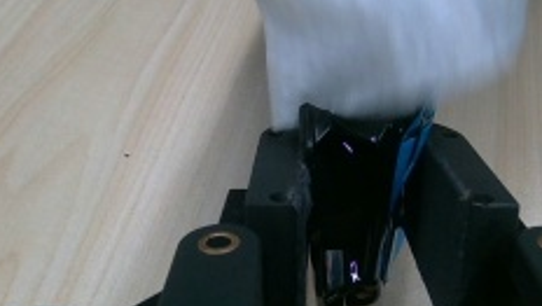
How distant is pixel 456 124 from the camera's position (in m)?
0.16

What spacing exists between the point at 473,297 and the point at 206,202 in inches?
3.69

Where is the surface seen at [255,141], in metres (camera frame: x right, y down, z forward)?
(-0.004, -0.004, 0.163)

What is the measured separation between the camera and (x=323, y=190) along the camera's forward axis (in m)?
0.08

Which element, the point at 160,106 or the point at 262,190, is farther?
the point at 160,106

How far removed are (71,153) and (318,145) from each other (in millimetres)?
116

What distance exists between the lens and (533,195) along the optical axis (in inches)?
5.54

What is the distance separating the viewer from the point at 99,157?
0.549 ft

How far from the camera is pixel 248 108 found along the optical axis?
0.17 m

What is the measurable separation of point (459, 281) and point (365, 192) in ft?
0.06

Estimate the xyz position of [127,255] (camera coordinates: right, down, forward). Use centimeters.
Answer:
(-4.0, 2.9, 14.8)

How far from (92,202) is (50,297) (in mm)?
29

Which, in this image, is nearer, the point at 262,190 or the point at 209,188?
the point at 262,190

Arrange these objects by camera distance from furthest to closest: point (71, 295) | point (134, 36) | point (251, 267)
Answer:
point (134, 36), point (71, 295), point (251, 267)

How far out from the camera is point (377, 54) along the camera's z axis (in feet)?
0.27

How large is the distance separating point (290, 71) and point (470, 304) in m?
0.04

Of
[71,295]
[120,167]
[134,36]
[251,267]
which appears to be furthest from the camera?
[134,36]

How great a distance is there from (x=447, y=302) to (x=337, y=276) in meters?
0.02

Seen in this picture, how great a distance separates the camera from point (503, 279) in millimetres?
72

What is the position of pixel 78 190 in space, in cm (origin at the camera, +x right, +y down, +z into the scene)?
(-5.9, 1.1, 16.2)

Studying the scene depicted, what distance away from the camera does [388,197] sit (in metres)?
0.08

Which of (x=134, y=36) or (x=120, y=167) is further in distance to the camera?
(x=134, y=36)

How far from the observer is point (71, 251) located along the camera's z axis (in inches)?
5.93
